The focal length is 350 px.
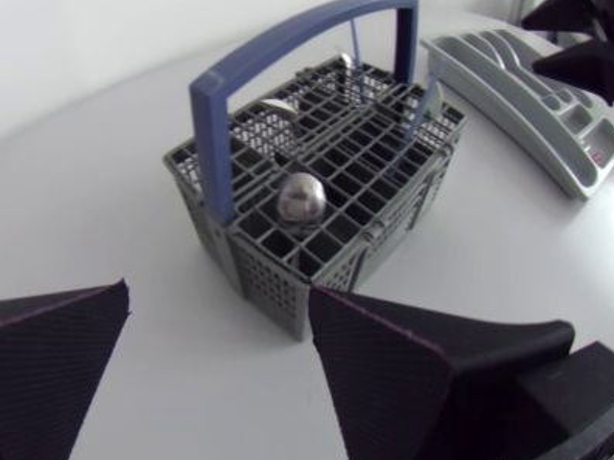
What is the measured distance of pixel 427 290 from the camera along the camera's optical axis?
1.041ft

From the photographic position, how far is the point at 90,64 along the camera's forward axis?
458 mm

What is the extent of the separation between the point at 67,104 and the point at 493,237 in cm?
67.3

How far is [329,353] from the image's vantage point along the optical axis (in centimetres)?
9.3

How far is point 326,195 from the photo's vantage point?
0.798 feet

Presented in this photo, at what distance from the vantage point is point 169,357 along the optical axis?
0.890 ft

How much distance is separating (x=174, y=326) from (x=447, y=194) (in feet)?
1.049

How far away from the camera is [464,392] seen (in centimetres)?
4.3

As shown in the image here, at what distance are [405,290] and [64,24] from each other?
596 mm

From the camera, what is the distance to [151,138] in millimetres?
424

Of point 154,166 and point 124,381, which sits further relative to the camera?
point 154,166

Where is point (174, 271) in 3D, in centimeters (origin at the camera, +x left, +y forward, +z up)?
(12.5, 31.7, -4.2)

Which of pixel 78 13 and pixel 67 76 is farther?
pixel 67 76

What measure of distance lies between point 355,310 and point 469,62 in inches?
23.53

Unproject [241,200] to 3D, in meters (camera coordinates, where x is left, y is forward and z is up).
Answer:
(0.045, 0.238, 0.020)

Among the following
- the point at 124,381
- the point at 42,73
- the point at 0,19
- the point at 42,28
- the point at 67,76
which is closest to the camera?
the point at 124,381

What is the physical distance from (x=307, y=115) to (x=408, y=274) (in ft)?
0.571

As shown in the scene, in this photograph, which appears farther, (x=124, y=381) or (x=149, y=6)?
(x=149, y=6)

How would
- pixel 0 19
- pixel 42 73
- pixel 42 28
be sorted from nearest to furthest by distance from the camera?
pixel 0 19 → pixel 42 28 → pixel 42 73

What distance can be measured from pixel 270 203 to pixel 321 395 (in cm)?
15.8

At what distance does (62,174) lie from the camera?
15.12 inches

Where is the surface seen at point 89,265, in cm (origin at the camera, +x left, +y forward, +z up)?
(22.3, 31.3, -4.1)

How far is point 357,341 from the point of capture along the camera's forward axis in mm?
77
